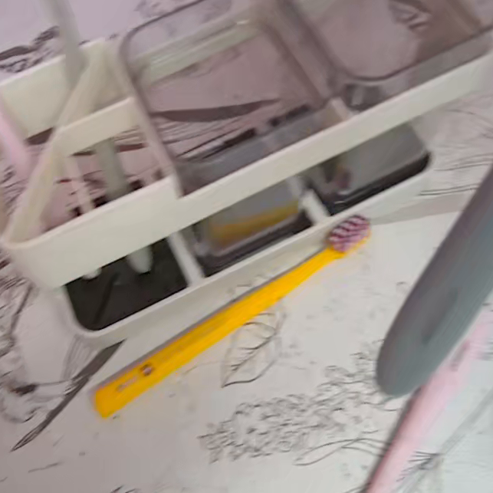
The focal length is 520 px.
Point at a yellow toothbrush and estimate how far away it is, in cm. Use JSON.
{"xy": [171, 357], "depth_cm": 28.0}
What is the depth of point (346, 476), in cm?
25.8
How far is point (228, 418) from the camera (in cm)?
27.4
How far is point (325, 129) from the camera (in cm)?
21.3
